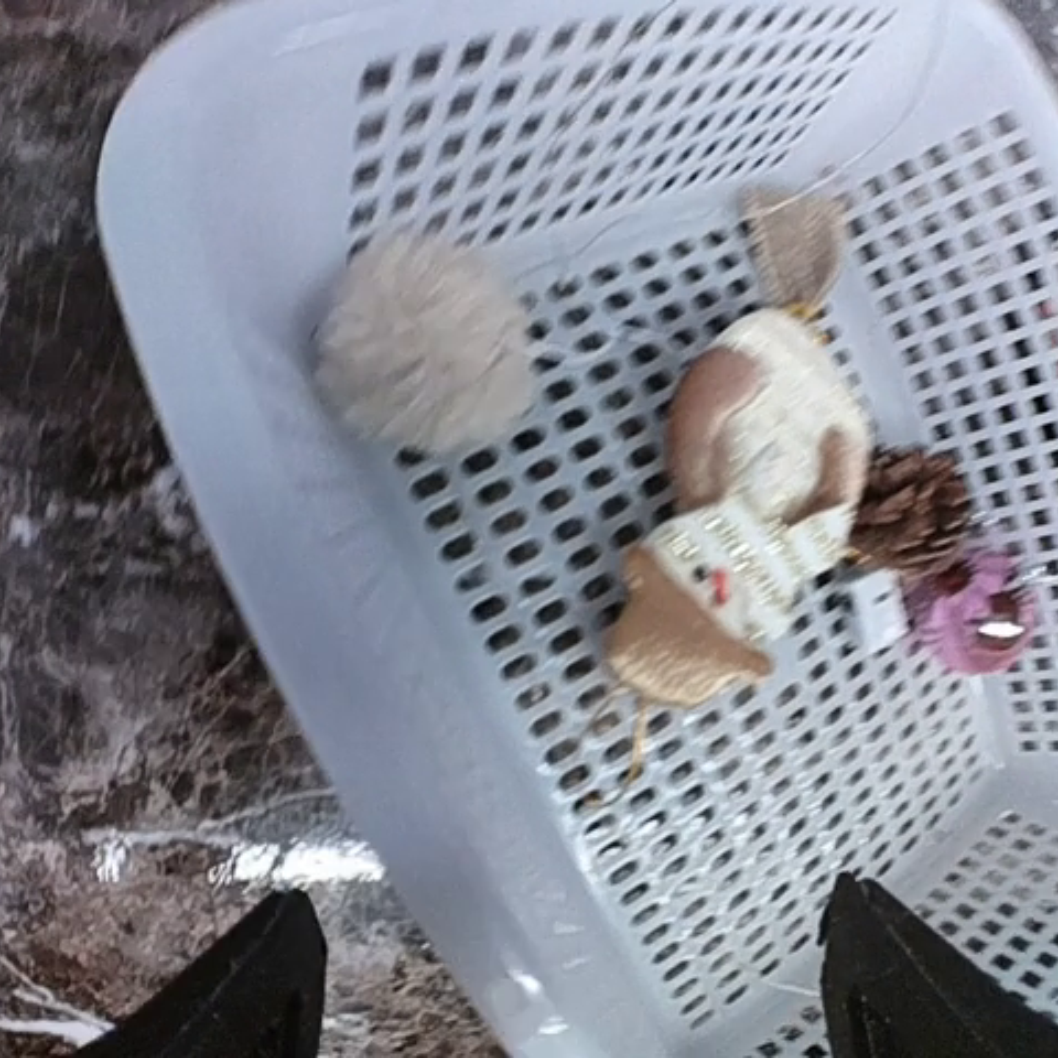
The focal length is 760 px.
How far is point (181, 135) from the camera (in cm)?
9.6
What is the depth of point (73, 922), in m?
0.16
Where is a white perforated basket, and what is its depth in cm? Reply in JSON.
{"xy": [430, 600], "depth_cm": 20.1}
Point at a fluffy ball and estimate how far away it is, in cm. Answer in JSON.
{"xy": [426, 347], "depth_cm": 16.3}
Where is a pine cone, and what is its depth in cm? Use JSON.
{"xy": [915, 508], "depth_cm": 23.2}
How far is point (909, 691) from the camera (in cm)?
27.0
